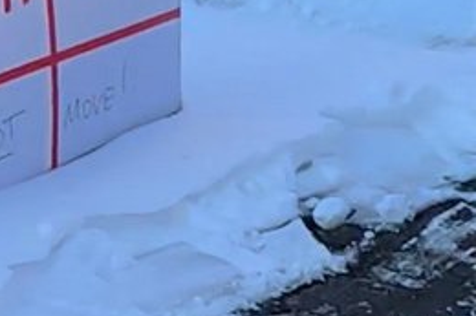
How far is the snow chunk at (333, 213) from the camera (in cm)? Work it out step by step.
Endpoints: (311, 213), (350, 213)
Real span ~ 14.8 cm
Apparent span = 350 - 311 = 39 px
Focal length ~ 1610 px
Depth = focal length * real span / apparent span = 1610 * 14.8 / 39 = 611.0 cm
